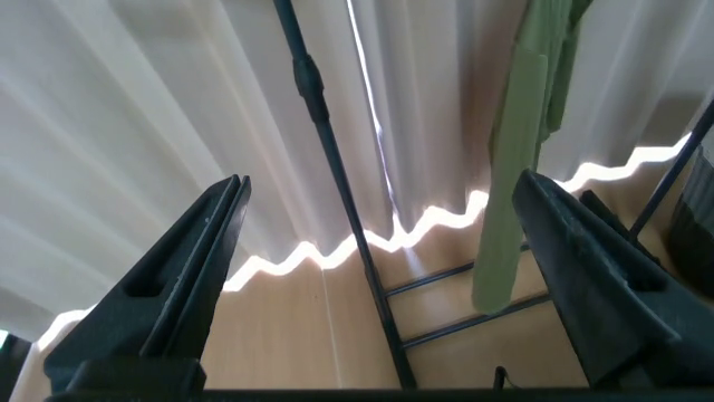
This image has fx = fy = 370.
how far apart the spot at (433, 264) and the spot at (415, 63)
In mm, please. No need to be exact.
619 mm
Checking: how far is the spot at (424, 232) from my camera right now (mm)? No need to be exact.
1175 mm
Give me the depth of the spot at (645, 166). In mm, please. No need to be exact.
1082 mm
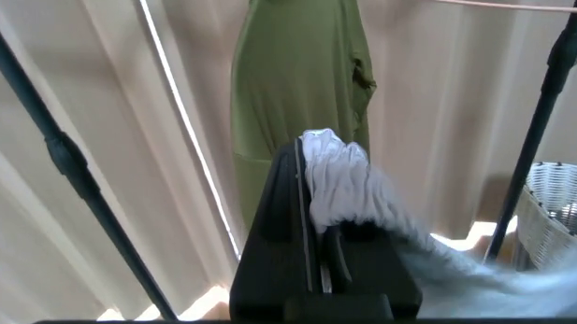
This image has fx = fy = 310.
how far apart the spot at (475, 159) and the spot at (14, 289)
In mm, please. No need to be exact.
1239 mm
Checking: how far is the spot at (456, 153) from my camera right now (mm)? No need to be exact.
768 mm
Give me the depth of the spot at (14, 289). In mm, please. No need to be exact.
772 mm
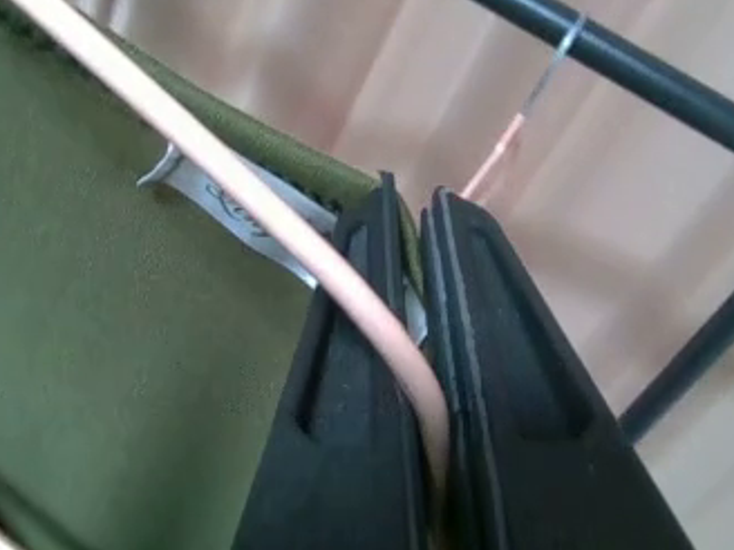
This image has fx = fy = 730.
how far apart the spot at (562, 229) and the spot at (654, 343)
In mm, please. No need to be exact.
140 mm
Checking: how far is the spot at (654, 343) from my camera right now (mm)? No need to be exact.
664 mm
Give me the depth of the spot at (645, 282). In mm, please. No need to be exact.
636 mm
